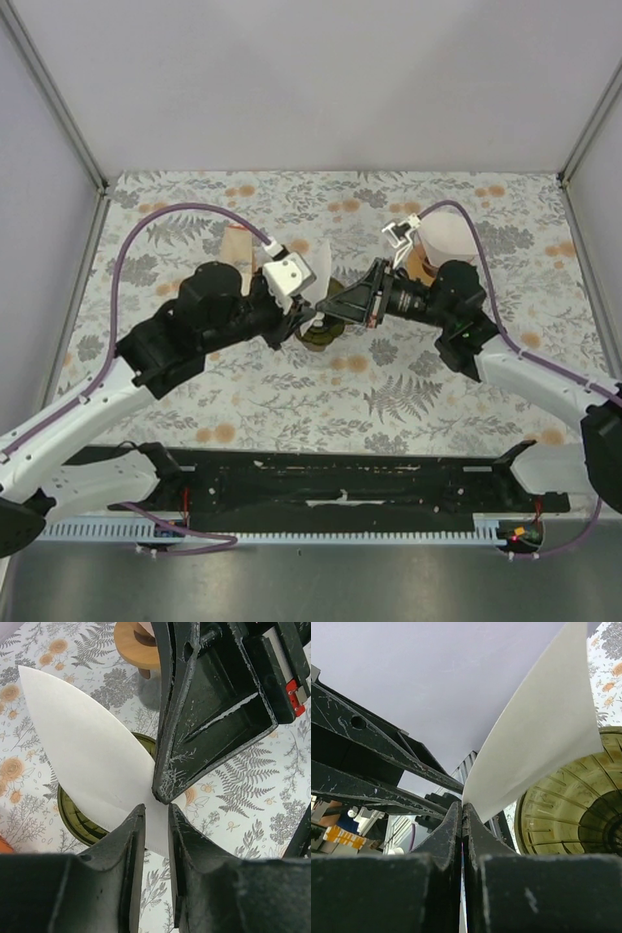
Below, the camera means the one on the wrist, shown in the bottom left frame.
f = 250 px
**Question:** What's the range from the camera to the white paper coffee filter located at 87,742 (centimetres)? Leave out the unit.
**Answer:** 14.5

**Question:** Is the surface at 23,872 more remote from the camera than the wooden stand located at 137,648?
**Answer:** no

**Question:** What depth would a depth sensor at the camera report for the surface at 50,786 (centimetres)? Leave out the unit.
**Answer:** 44.7

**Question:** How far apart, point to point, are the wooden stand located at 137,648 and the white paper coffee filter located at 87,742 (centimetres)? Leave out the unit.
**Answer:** 26.0

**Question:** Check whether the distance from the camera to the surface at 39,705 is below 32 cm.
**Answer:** yes

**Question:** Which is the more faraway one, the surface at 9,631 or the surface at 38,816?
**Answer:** surface at 9,631

